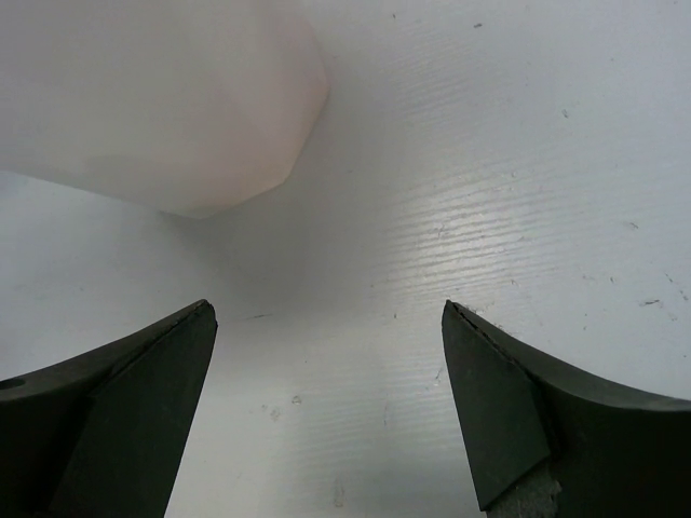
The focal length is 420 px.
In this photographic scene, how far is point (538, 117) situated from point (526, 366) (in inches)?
6.88

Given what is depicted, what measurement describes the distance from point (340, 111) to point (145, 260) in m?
0.159

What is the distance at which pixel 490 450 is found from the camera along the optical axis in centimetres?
10.3

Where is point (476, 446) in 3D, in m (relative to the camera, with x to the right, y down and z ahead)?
(0.035, 0.049, 0.114)

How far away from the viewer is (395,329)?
223mm

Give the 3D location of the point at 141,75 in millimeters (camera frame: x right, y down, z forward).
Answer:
(-69, -64, 141)

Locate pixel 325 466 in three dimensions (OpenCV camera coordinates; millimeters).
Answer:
(-11, 106, 222)

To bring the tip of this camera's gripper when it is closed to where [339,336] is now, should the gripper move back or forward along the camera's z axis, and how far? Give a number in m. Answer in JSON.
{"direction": "forward", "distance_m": 0.082}

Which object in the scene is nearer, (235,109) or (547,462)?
(547,462)

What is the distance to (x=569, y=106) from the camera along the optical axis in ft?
0.707

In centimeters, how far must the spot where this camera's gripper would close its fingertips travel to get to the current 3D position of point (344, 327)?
8.4

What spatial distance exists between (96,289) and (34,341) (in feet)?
0.204

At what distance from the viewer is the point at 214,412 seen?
24.5 centimetres

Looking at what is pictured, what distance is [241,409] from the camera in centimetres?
24.1

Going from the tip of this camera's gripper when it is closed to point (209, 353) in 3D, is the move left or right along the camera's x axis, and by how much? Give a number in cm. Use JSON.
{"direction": "left", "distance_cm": 4.0}

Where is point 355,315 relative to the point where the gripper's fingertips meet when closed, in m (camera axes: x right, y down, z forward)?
(0.012, 0.011, 0.081)

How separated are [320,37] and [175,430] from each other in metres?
0.245

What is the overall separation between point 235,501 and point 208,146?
0.190 m

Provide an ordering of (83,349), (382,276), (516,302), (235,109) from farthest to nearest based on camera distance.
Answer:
1. (83,349)
2. (382,276)
3. (516,302)
4. (235,109)

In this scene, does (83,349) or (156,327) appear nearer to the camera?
(156,327)

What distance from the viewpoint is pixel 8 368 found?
296 millimetres

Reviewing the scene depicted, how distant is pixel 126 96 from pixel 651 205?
0.228 m

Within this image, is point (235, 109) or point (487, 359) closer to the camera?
point (487, 359)

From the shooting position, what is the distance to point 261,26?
0.574 feet

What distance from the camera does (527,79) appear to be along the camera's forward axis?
22.4 cm

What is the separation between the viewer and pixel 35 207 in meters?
0.316

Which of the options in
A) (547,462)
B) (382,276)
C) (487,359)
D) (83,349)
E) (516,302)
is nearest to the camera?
(547,462)
